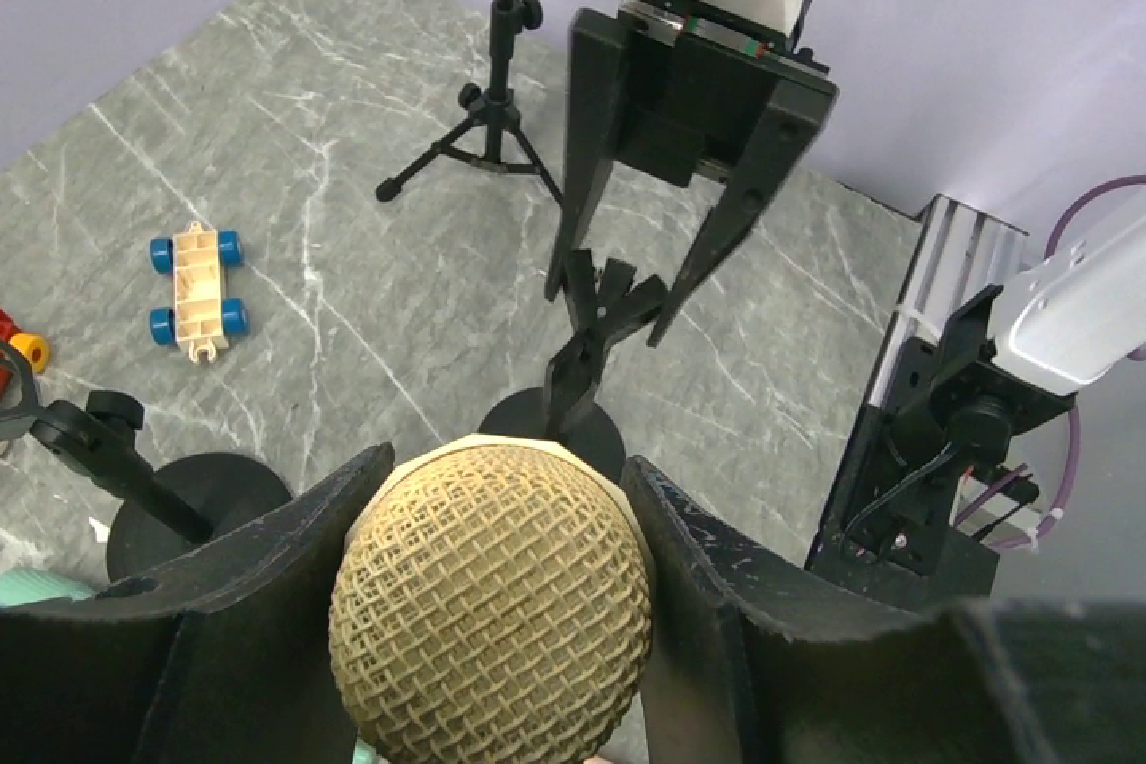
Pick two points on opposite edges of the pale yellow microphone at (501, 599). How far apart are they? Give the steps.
Physical size ≈ 4.4 cm
Opposite edges: (333, 599), (650, 599)
Apparent size = 650 - 333 = 317 px
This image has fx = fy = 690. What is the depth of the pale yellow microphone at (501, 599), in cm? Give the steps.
Distance = focal length × physical size / apparent size = 690 × 4.4 / 317 = 9.6 cm
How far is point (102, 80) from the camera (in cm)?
60.3
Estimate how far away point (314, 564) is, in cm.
9.3
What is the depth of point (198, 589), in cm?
7.5
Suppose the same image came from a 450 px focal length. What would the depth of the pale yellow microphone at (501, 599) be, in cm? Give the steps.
Distance = focal length × physical size / apparent size = 450 × 4.4 / 317 = 6.2 cm
